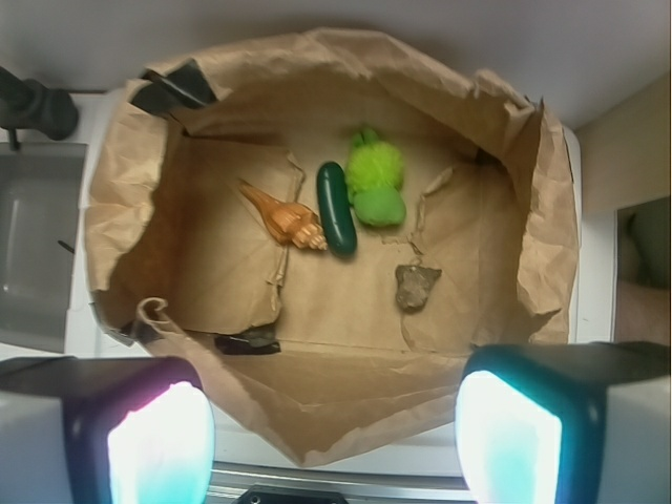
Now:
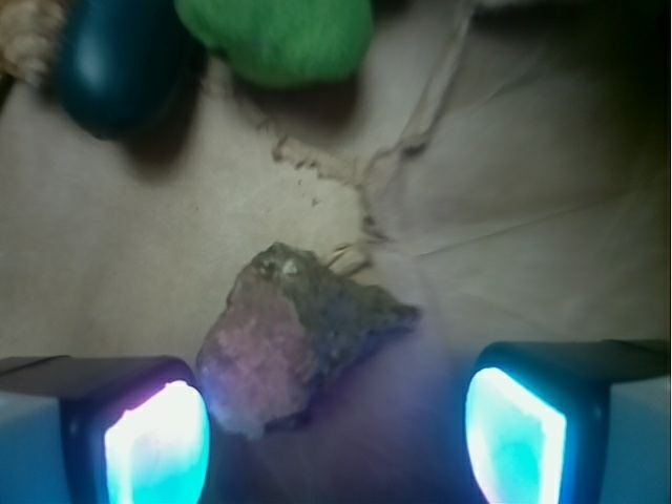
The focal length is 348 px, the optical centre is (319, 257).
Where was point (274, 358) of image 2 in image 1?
[417, 286]
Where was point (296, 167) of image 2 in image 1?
[390, 243]
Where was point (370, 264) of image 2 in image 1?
[421, 261]
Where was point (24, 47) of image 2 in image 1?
[319, 239]
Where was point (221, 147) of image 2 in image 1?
[366, 246]
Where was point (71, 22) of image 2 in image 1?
[331, 229]
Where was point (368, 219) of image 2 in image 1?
[416, 250]
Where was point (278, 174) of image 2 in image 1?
[385, 247]
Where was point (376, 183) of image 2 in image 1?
[415, 240]
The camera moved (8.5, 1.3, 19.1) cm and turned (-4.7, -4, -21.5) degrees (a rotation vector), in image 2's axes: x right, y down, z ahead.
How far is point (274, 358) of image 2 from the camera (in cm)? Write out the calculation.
Match in image 1: (417, 286)
Lens distortion: small
Without the rotation = (417, 286) rotated by (4.7, 4, 21.5) degrees = (430, 297)
Shift in x = 430 - 274 = 156 px
Pixels from centre = 430 - 319 = 111 px
Depth = (focal length * move right - pixels from centre * move ahead) / shift = (348 * 8.5 - 111 * 19.1) / 156 = (2958 - 2120.1) / 156 = 837.9 / 156 = 5.4 cm
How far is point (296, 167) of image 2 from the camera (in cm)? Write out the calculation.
Match in image 1: (390, 243)
Lens distortion: small
Without the rotation = (390, 243) rotated by (4.7, 4, 21.5) degrees = (421, 247)
Shift in x = 421 - 296 = 125 px
Pixels from centre = 421 - 319 = 102 px
Depth = (focal length * move right - pixels from centre * move ahead) / shift = (348 * 8.5 - 102 * 19.1) / 125 = (2958 - 1948.2) / 125 = 1009.8 / 125 = 8.1 cm
